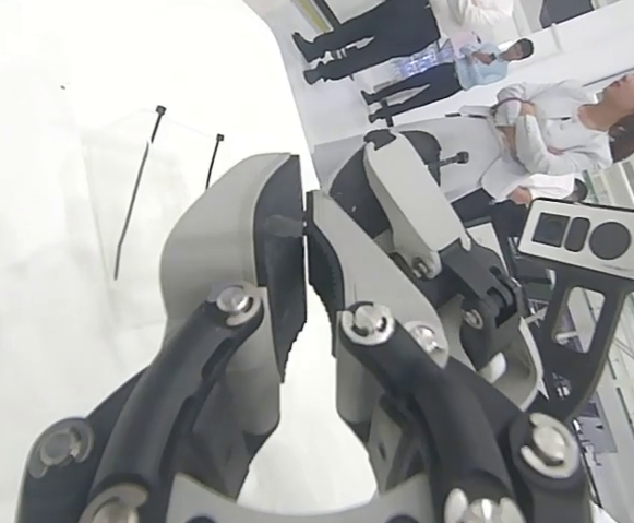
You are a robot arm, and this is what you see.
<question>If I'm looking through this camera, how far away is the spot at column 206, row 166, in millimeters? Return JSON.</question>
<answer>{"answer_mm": 426}</answer>
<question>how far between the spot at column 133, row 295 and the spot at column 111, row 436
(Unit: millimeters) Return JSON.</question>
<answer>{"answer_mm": 242}</answer>
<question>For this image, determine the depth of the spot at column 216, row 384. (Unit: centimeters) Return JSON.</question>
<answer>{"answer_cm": 8.9}</answer>
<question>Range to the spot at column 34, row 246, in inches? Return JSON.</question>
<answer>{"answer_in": 9.4}</answer>
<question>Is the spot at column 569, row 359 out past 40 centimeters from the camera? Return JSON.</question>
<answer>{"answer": false}</answer>
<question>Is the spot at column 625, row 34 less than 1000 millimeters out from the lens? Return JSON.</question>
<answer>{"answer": false}</answer>
